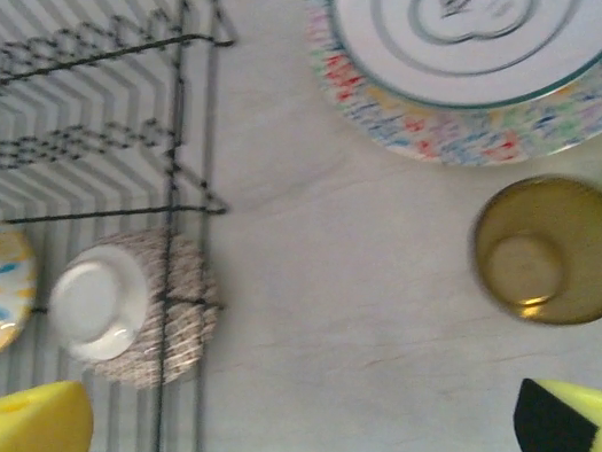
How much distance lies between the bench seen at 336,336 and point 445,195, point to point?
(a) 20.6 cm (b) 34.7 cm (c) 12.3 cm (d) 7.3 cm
(c)
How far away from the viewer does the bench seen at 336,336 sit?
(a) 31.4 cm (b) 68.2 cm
(a)
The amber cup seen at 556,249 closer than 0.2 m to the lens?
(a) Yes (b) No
(b)
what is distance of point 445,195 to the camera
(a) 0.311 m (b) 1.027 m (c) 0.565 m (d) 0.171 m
(a)
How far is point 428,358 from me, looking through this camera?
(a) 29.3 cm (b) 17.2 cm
(a)
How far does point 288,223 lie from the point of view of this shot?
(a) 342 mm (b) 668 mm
(a)
